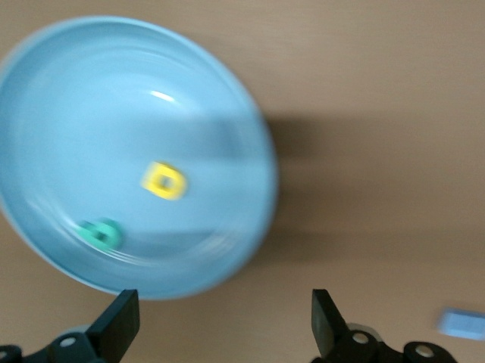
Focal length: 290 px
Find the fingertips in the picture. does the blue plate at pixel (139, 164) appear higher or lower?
higher

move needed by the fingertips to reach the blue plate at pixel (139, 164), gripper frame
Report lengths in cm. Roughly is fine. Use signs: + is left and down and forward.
(+7, -7, +6)

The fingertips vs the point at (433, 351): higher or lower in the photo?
higher

